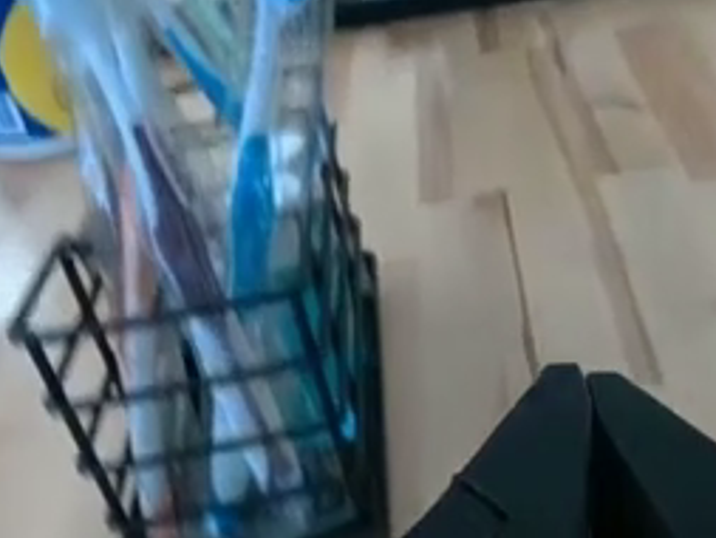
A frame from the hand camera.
What's the camera's distance to point (131, 159)? A rough figure will do. Write numbers in words.
one hundred eighty-one millimetres
Say whether point (493, 196) is located less than 200 millimetres from the camera that shot this.
no
Need to know the nearer one: point (635, 528) or point (114, 193).
point (635, 528)
Guess how far point (21, 131) is from the lens. A rough figure will do. Write numbers in words.
four hundred sixty millimetres
Estimate how far from the lens point (383, 185) is. A rough figure will do. Write numbers in words.
three hundred seventy-three millimetres
Give me the depth of point (448, 148). A rough figure will do. Write numbers in words.
three hundred eighty-nine millimetres
